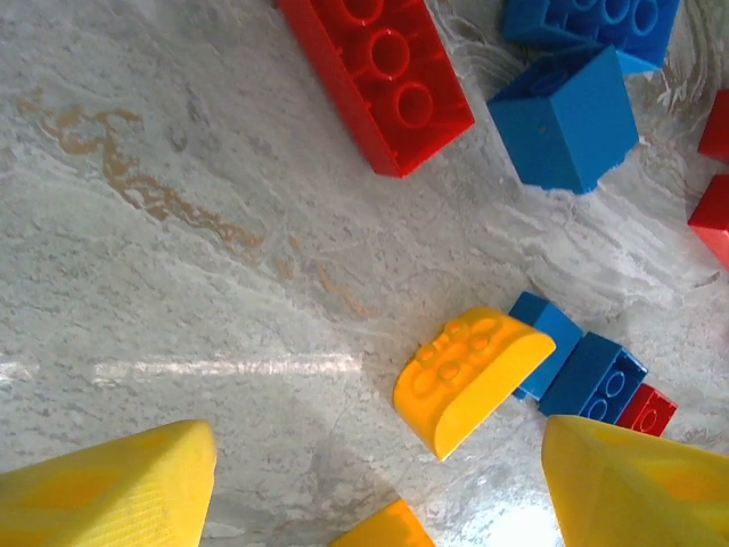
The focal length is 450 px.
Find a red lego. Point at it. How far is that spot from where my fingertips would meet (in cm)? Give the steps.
Where the fingertips would meet: at (376, 442), depth ≈ 9.3 cm
Red lego: at (376, 51), depth ≈ 12.7 cm
Ahead = object depth − fingertip depth = 12.7 − 9.3 = 3.4 cm
Right of the fingertips ≈ 0.1 cm
Down from the fingertips ≈ -9.8 cm
Distance = √(ahead² + right² + down²) = √(3.4² + 0.1² + (-9.8)²) = 10.4 cm
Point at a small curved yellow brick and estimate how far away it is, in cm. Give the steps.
Pixel: (459, 376)
Edges: (410, 425), (517, 320)
Apparent size = √((517 − 410)² + (425 − 320)²) = 150 px
Actual size ≈ 5.9 cm
Depth = focal length × actual size / apparent size = 450 × 5.9 / 150 = 17.7 cm
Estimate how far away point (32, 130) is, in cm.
11.4
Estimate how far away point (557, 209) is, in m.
0.199
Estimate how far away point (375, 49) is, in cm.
12.7
